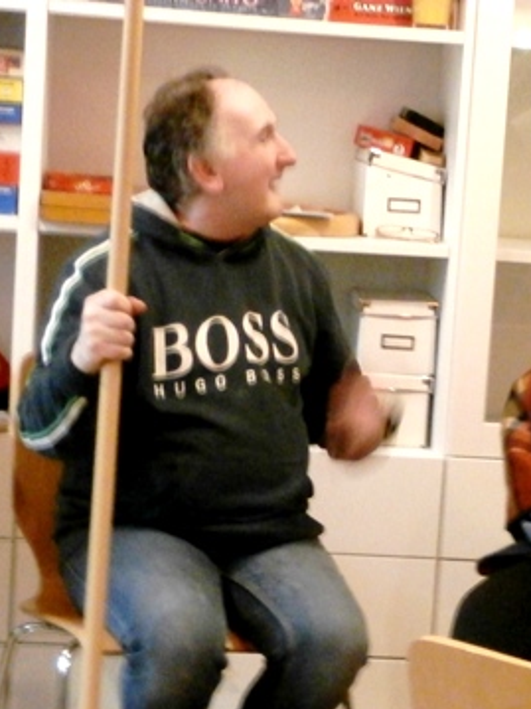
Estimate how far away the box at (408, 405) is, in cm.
517.4
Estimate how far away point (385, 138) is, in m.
5.071
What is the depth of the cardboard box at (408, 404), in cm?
517.4
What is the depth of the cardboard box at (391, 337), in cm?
514.9
